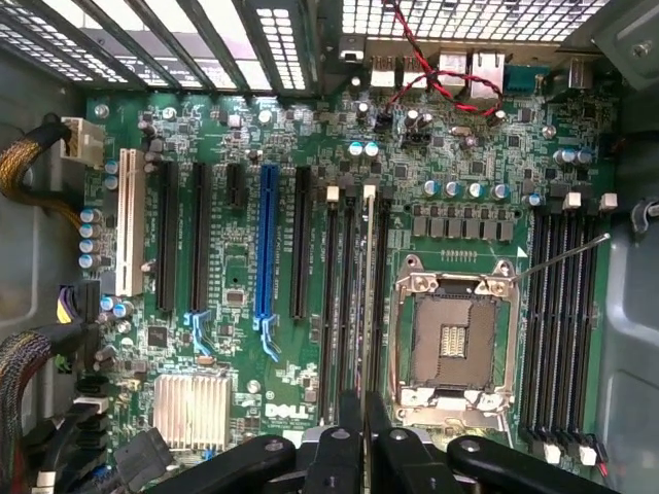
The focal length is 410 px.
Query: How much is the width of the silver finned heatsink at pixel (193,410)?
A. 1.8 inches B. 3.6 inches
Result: A
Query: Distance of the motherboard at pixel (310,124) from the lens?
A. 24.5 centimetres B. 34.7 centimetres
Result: A
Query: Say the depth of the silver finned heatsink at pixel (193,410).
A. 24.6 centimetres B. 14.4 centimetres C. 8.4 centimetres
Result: A
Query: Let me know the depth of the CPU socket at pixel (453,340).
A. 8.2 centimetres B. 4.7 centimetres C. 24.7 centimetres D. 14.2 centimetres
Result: C
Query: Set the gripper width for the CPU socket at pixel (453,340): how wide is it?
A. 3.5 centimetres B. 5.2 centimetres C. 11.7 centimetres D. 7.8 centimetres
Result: D
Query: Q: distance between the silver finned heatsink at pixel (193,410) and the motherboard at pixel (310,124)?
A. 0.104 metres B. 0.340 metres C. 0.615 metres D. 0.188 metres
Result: D
